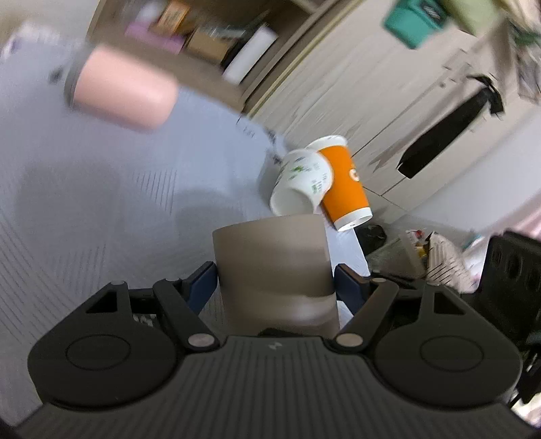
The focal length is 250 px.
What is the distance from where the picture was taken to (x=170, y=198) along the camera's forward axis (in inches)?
8.22

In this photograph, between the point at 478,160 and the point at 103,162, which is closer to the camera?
the point at 103,162

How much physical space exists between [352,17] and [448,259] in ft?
2.22

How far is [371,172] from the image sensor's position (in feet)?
3.03

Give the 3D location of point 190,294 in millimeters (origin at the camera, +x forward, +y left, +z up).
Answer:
(105, 38, -39)

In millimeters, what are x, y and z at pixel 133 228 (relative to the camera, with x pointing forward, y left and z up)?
(169, 106, -16)

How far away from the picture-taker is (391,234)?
4.507 feet

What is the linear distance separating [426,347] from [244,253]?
0.09 m

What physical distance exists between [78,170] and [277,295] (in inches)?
7.00

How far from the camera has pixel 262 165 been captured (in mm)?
337

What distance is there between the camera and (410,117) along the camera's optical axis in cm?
71.0

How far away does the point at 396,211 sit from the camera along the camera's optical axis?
1.28 metres

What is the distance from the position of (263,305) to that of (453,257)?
729 millimetres

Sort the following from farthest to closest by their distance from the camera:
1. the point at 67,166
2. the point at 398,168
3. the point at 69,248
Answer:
the point at 398,168, the point at 67,166, the point at 69,248

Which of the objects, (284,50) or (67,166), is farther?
(284,50)

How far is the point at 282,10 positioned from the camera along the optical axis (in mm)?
597

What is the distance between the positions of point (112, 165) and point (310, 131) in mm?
613

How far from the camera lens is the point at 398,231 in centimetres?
134.5

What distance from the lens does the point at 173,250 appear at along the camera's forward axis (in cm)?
18.4

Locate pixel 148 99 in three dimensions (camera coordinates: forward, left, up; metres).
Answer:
(0.199, 0.117, 0.101)

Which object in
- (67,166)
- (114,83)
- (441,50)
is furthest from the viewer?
(441,50)

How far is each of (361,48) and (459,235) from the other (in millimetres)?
1074

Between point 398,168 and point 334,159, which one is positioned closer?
point 334,159
